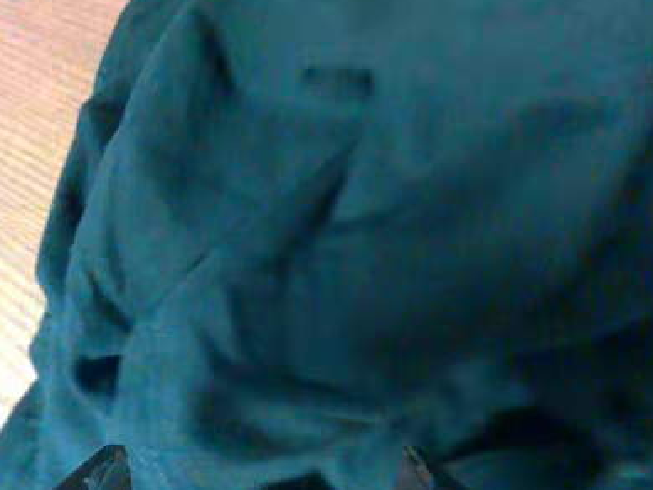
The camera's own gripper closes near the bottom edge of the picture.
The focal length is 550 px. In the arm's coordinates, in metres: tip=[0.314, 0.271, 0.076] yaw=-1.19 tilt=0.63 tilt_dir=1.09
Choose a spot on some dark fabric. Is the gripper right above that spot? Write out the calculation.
Dark fabric: pixel (426, 201)
Where the gripper would land: (359, 423)
Gap right in the picture ≈ 0.017 m
Gap up in the picture ≈ 0.061 m
Picture right, in the arm's axes = (cos(yaw), sin(yaw)) = (cos(-1.19), sin(-1.19)) = (0.372, -0.928)
Picture up, in the arm's axes = (-sin(yaw), cos(yaw)) = (0.928, 0.372)
Move = gap right × picture right + gap up × picture up = 0.017 × (0.372, -0.928) + 0.061 × (0.928, 0.372) = (0.063, 0.007) m
Goal = tip + move = (0.314, 0.271) + (0.063, 0.007) = (0.377, 0.278) m
Distance to move = √(0.063² + 0.007²) = 0.063 m
Lined up (within 0.02 m)? 0.063 ≥ 0.02, so no
